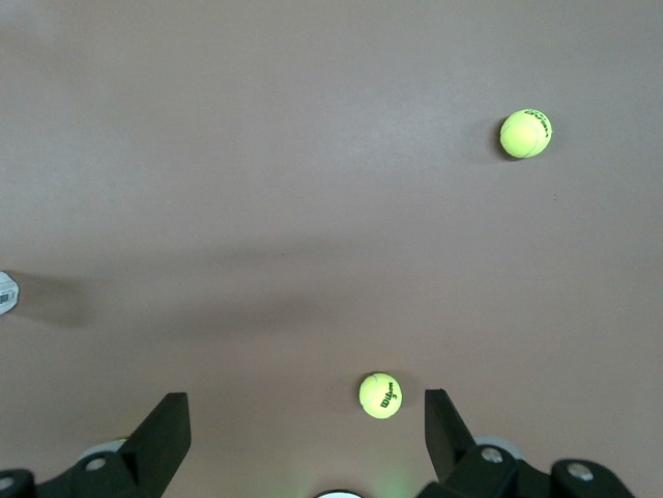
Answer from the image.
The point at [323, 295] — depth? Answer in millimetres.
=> 654
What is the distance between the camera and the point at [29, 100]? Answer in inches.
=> 24.0
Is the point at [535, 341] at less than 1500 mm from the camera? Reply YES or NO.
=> YES
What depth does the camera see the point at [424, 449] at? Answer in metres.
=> 0.702
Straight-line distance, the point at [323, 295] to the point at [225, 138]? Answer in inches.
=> 11.4
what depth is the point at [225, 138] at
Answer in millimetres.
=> 613
